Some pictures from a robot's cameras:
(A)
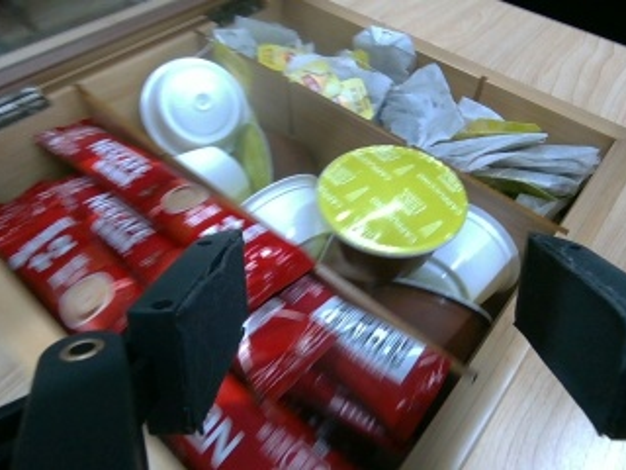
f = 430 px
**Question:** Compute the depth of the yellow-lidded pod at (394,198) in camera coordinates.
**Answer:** It's 0.145 metres away.

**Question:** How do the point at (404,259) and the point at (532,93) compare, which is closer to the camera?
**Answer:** The point at (404,259) sits closer.

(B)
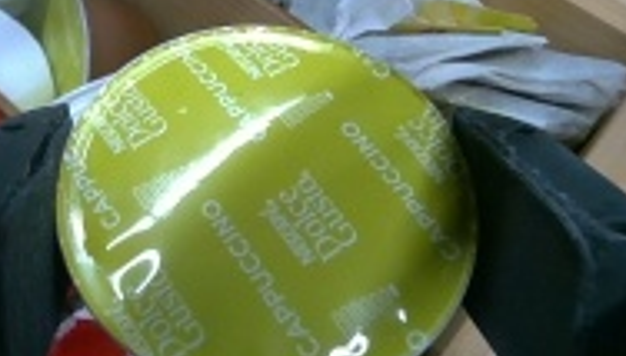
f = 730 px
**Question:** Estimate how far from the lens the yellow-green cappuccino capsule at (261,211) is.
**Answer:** Close to 0.078 metres.

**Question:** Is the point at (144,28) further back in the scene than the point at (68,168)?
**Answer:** yes

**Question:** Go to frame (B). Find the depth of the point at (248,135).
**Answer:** 0.082 metres.

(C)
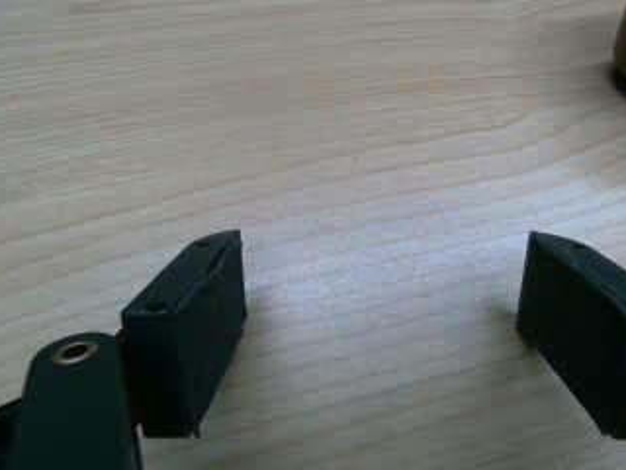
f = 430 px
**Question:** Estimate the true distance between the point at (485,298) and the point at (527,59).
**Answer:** I'd say 0.097 metres.

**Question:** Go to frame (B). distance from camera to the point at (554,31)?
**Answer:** It's 0.221 metres away.

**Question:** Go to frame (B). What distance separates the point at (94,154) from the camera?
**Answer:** Maybe 0.079 metres.

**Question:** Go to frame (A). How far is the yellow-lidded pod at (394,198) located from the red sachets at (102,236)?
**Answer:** 0.104 metres or so.

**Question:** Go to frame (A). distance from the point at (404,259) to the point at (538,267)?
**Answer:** 0.052 metres

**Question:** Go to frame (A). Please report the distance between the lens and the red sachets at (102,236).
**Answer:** Around 0.155 metres.

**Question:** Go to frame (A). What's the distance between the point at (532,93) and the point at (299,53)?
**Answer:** About 0.133 metres, straight-line.

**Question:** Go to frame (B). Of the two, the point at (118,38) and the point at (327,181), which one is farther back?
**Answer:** The point at (118,38).

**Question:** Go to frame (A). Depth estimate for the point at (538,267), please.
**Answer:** Close to 0.085 metres.

